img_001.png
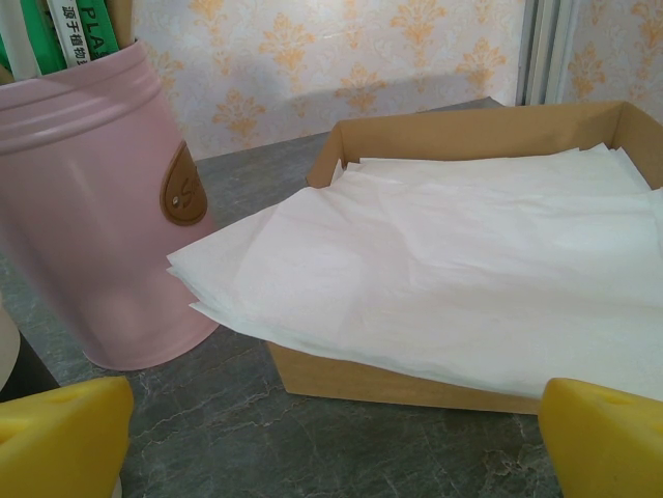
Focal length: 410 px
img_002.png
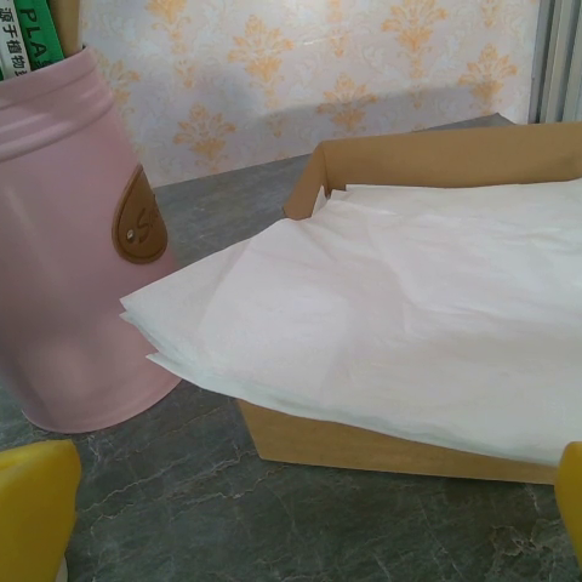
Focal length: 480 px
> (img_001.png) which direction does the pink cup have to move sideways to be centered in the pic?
right
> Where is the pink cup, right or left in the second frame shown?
left
